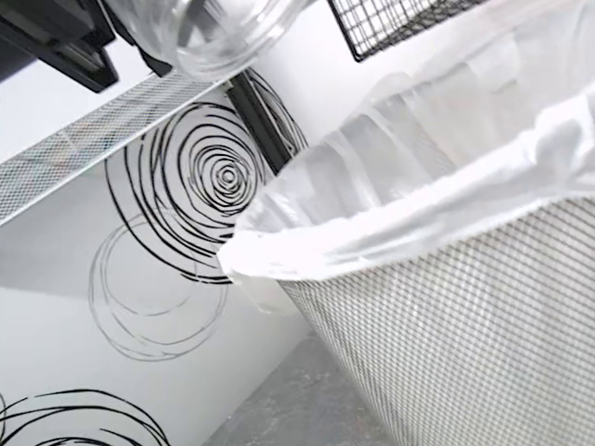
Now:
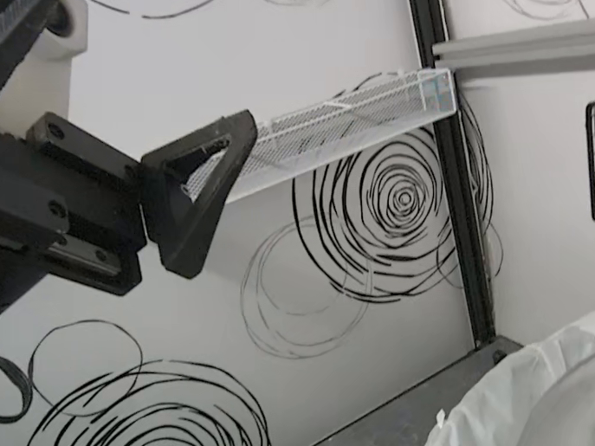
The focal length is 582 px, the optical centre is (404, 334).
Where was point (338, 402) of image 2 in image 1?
[230, 389]
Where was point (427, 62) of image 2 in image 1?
hidden
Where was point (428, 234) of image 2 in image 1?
hidden
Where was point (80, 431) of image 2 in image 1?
out of view
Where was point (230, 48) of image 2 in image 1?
out of view
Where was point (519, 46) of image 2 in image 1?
out of view
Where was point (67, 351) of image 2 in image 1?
out of view
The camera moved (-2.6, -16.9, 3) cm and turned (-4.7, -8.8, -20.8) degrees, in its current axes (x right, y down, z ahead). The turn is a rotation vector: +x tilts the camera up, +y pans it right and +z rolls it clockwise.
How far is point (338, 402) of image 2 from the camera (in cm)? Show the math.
In image 1: (230, 389)
Lens distortion: small
With the camera's turn undone = (230, 389) rotated by (4.7, 8.8, 20.8) degrees = (323, 294)
Shift in y = 294 - 402 = -108 px
Pixels from centre = 294 - 334 = -40 px
Depth = (focal length * move down - pixels from centre * move ahead) / shift = (582 * (-16.9) - (-40) * 3) / (-108) = (-9835.8 - (-120)) / (-108) = -9715.8 / (-108) = 90.0 cm
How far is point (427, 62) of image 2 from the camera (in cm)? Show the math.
In image 1: hidden, so can't triangulate
Estimated depth ~ 81.2 cm
